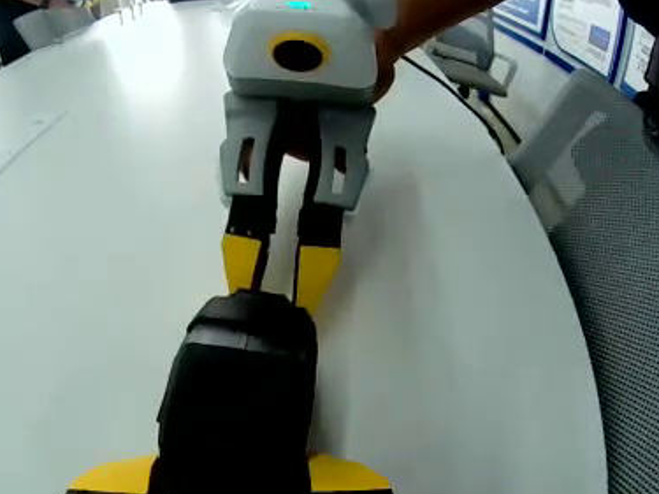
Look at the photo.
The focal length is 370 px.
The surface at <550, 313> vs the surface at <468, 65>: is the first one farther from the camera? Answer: Nope.
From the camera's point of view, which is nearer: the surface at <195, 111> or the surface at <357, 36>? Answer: surface at <357, 36>
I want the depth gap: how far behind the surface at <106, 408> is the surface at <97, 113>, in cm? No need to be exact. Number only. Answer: 26
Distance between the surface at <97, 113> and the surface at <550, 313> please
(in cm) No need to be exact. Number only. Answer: 56
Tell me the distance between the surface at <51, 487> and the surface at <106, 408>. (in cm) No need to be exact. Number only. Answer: 6
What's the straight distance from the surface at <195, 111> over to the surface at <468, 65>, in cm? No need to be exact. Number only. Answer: 261
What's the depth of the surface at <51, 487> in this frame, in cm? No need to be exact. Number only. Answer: 12
